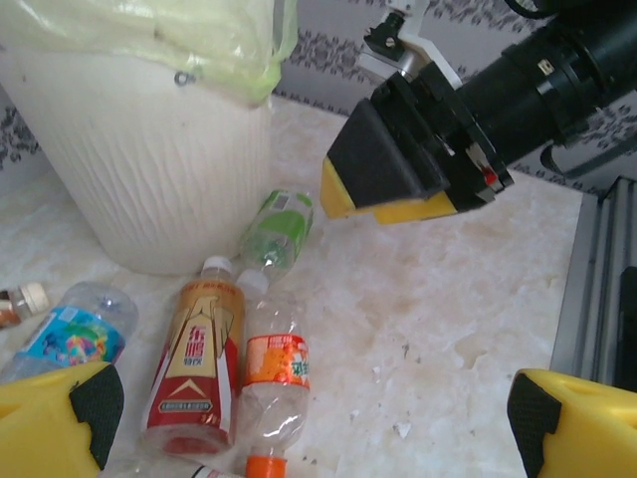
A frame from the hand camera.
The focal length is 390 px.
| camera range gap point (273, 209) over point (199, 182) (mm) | 84 |
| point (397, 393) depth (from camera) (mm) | 359 |
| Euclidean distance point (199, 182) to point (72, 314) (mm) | 157 |
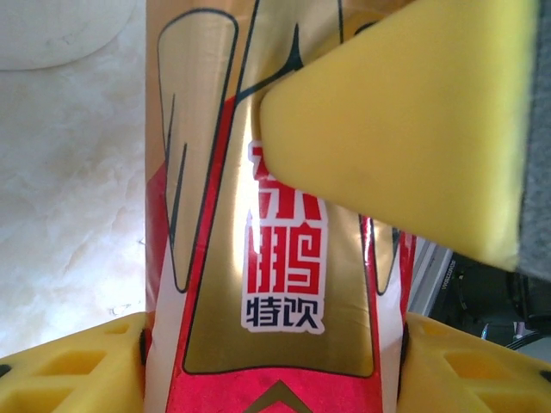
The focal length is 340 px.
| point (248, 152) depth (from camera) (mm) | 69 |
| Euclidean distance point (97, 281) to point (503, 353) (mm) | 232 |
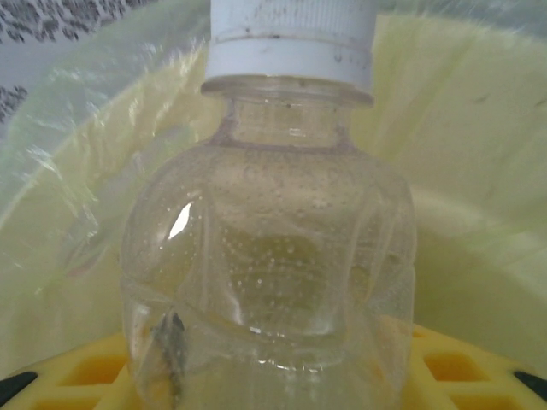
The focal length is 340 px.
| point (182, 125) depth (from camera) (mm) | 175 |
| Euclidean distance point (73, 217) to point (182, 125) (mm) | 68 |
